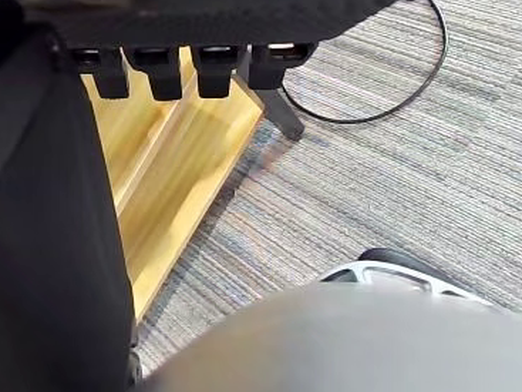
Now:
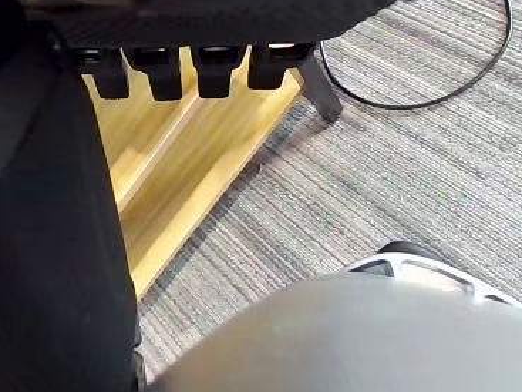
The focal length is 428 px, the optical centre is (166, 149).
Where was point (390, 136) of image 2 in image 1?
[351, 148]
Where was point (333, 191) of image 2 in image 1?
[306, 207]
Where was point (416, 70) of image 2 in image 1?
[366, 85]
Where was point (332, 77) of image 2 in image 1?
[291, 99]
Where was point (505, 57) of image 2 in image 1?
[445, 65]
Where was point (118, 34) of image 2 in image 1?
on the gripper
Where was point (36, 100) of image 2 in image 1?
on the gripper
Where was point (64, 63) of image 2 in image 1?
on the gripper
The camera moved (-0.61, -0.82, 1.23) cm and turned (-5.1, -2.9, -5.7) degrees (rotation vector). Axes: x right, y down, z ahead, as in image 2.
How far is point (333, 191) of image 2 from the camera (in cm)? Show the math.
Match in image 1: (306, 207)
Lens distortion: small
Without the rotation = (306, 207) rotated by (5.1, 2.9, 5.7) degrees = (324, 184)
Parallax in x = 324 - 333 = -9 px, too small to triangulate
Estimated depth: about 57.9 cm
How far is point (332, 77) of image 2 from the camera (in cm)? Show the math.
Match in image 1: (291, 99)
Lens distortion: small
Without the rotation = (291, 99) rotated by (5.1, 2.9, 5.7) degrees = (323, 73)
Parallax in x = 323 - 332 = -9 px, too small to triangulate
Estimated depth: about 61.0 cm
